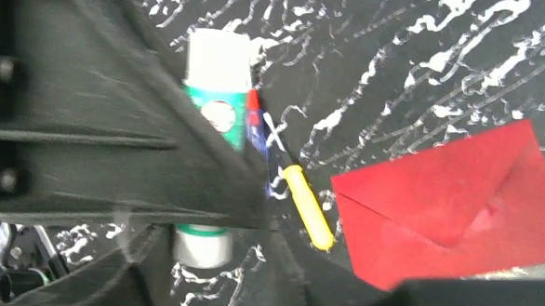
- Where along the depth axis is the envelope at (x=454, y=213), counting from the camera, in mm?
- 326 mm.
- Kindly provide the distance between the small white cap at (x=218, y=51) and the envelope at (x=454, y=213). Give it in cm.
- 28.6 cm.
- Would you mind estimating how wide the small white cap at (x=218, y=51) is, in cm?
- 1.8 cm.
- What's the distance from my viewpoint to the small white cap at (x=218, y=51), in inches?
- 4.5 in.
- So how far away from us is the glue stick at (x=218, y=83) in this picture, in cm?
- 11.6 cm.
